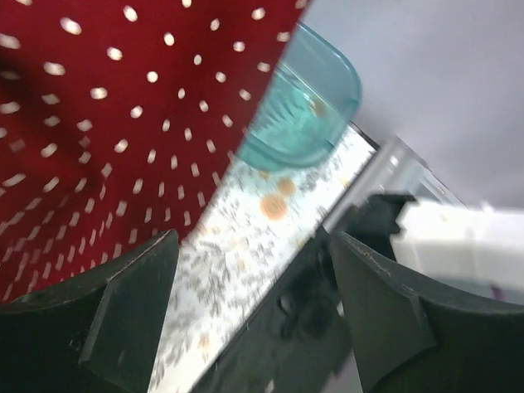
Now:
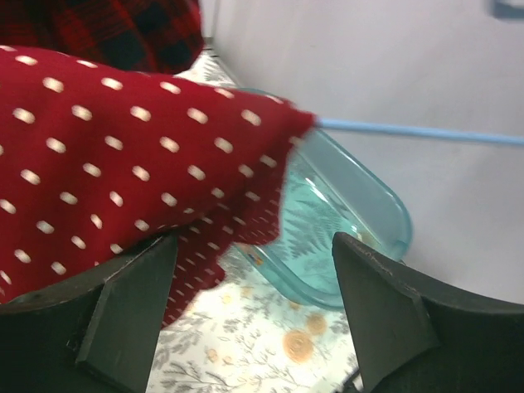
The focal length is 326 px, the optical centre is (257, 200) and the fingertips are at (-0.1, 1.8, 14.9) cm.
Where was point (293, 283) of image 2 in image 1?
[263, 150]
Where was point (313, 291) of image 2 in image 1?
[282, 155]
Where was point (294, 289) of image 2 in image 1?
[266, 157]
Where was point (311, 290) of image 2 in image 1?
[280, 155]
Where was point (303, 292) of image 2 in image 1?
[274, 157]
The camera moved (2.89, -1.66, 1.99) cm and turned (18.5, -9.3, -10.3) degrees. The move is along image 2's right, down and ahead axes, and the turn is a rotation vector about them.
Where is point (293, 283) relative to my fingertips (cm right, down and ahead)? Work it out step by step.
Same point in image 1: (263, 150)
Lens distortion: small
Without the rotation = (263, 150) rotated by (-18.5, 9.3, 10.3) degrees = (316, 263)
Disparity in x = 316 - 293 = 23 px
Pixels from centre = 316 - 257 = 59 px
Depth = (focal length × move right - pixels from centre × move ahead) / disparity = (326 × 2.89 - 59 × 1.99) / 23 = (942.14 - 117.41) / 23 = 824.73 / 23 = 35.9 cm
Right of the camera = (x - centre x) × depth / focal length = (293 - 257) × 35.9 / 326 = 4.0 cm
Down from the camera = (y - centre y) × depth / focal length = (283 - 200) × 35.9 / 326 = 9.1 cm
Offset = (right, down, depth) - fingertips = (4.0, 9.1, 35.9) - (-0.1, 1.8, 14.9) = (4.1, 7.3, 21.0) cm
Between the fingers? no
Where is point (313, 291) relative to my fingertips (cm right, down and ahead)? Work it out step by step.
Same point in image 1: (282, 155)
Lens distortion: small
Without the rotation = (282, 155) rotated by (-18.5, 9.3, 10.3) degrees = (335, 272)
Disparity in x = 335 - 313 = 22 px
Pixels from centre = 335 - 257 = 78 px
Depth = (focal length × move right - pixels from centre × move ahead) / disparity = (326 × 2.89 - 78 × 1.99) / 22 = (942.14 - 155.22) / 22 = 786.92 / 22 = 35.8 cm
Right of the camera = (x - centre x) × depth / focal length = (313 - 257) × 35.8 / 326 = 6.1 cm
Down from the camera = (y - centre y) × depth / focal length = (291 - 200) × 35.8 / 326 = 10.0 cm
Offset = (right, down, depth) - fingertips = (6.1, 10.0, 35.8) - (-0.1, 1.8, 14.9) = (6.2, 8.2, 20.9) cm
Between the fingers? no
